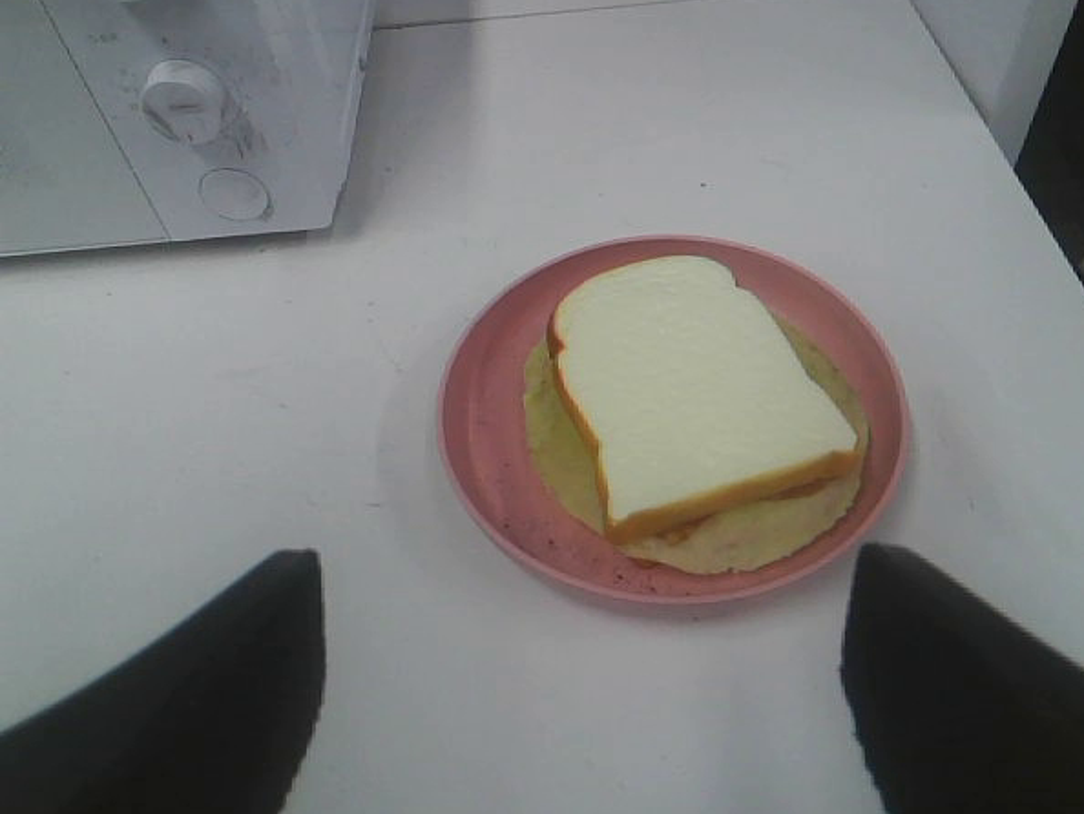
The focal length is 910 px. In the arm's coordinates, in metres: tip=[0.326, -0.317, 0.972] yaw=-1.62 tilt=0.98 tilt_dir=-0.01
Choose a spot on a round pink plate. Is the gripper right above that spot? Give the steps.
Round pink plate: pixel (489, 433)
Going straight down, the gripper lands: below the image
Offset right in the image ≈ -0.052 m
Offset up in the image ≈ 0.184 m
Image right, in the arm's axes = (cos(yaw), sin(yaw)) = (cos(-1.62), sin(-1.62)) = (-0.049, -0.999)
Image up, in the arm's axes = (-sin(yaw), cos(yaw)) = (0.999, -0.049)
Move = offset right · image right + offset up · image up = -0.052 · (-0.049, -0.999) + 0.184 · (0.999, -0.049) = (0.186, 0.043) m
Target = tip + move = (0.326, -0.317) + (0.186, 0.043) = (0.512, -0.274) m
Length of the move = √(0.186² + 0.043²) = 0.191 m
Lined up (within 0.02 m)? 0.191 ≥ 0.02, so no
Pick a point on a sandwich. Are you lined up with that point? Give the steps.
Sandwich: pixel (698, 391)
Going straight down, the gripper lands: below the image
Offset right in the image ≈ 0.042 m
Offset up in the image ≈ 0.172 m
Image right, in the arm's axes = (cos(yaw), sin(yaw)) = (cos(-1.62), sin(-1.62)) = (-0.049, -0.999)
Image up, in the arm's axes = (-sin(yaw), cos(yaw)) = (0.999, -0.049)
Move = offset right · image right + offset up · image up = 0.042 · (-0.049, -0.999) + 0.172 · (0.999, -0.049) = (0.170, -0.050) m
Target = tip + move = (0.326, -0.317) + (0.170, -0.050) = (0.496, -0.367) m
Length of the move = √(0.170² + (-0.050)²) = 0.177 m
Lined up (within 0.02 m)? 0.177 ≥ 0.02, so no
